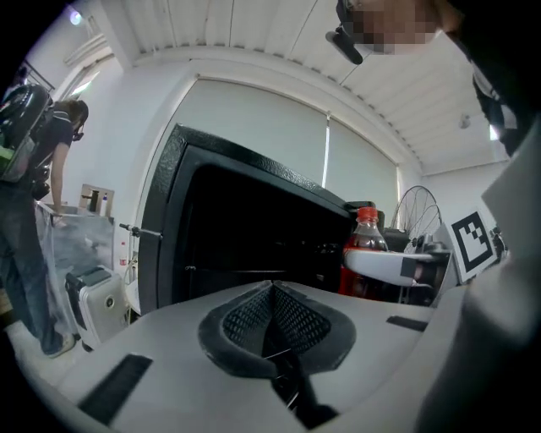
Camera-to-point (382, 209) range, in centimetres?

164

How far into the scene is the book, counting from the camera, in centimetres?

not in this picture

